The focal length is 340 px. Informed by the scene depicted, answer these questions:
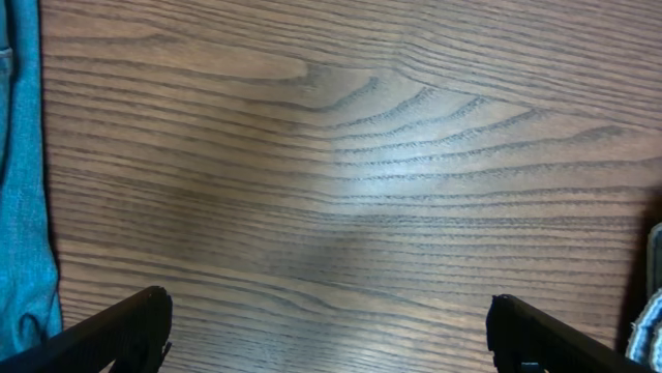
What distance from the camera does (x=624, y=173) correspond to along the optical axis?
0.20 metres

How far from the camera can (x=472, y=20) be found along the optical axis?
18.8 centimetres

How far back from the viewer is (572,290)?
0.20m

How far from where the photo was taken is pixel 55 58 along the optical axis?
7.14 inches

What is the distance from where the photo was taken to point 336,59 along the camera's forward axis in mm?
186

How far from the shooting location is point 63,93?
0.18 meters

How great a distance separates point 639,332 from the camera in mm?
191

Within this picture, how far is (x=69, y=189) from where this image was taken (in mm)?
186

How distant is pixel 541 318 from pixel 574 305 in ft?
0.53

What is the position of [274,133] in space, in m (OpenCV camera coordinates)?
(-0.032, -0.030, 0.188)

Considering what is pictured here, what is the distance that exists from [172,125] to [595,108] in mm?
242

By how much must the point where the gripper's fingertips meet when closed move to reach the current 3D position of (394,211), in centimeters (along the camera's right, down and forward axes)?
(3.7, -2.0, 9.7)

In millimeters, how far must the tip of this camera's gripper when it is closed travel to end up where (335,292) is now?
102

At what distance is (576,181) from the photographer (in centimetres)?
19.5

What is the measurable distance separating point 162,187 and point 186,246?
0.117ft

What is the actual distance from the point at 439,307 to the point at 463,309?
1.5 centimetres

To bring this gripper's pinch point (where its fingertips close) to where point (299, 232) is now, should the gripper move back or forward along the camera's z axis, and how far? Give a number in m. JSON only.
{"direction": "forward", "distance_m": 0.096}

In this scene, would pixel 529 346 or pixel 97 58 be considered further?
pixel 97 58

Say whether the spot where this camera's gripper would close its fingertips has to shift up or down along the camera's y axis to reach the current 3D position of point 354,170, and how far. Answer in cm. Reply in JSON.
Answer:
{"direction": "up", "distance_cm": 4.3}

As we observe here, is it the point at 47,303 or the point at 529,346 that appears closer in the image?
the point at 529,346

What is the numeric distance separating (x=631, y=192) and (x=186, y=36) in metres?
0.27

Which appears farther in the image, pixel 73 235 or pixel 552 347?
pixel 73 235

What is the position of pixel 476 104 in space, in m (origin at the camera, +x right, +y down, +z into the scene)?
(0.082, -0.047, 0.191)

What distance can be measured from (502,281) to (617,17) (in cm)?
16.5

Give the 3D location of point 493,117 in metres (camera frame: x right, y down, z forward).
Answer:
(0.093, -0.040, 0.191)
